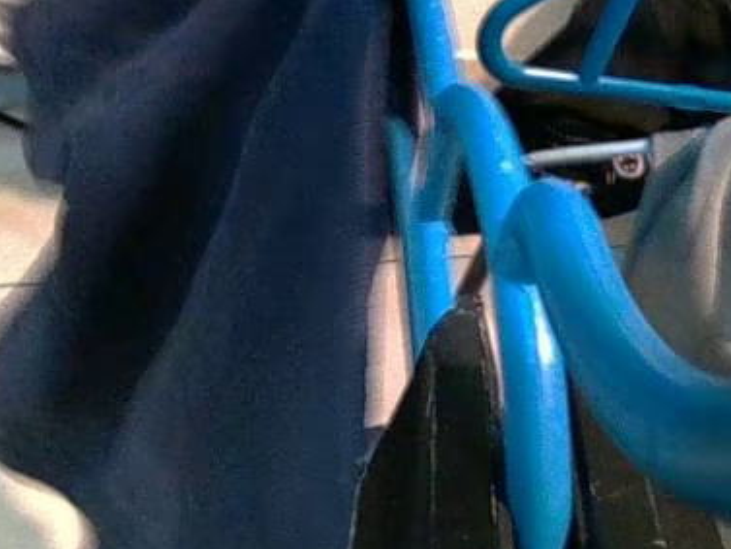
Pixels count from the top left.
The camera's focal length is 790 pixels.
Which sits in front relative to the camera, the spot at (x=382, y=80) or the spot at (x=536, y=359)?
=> The spot at (x=536, y=359).
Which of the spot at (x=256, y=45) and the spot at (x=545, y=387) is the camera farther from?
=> The spot at (x=256, y=45).
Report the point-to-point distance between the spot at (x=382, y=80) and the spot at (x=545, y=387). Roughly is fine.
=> Around 3 in.
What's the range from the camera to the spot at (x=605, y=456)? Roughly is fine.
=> Around 3 in.
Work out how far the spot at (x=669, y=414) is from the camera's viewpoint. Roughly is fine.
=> Around 2 in.
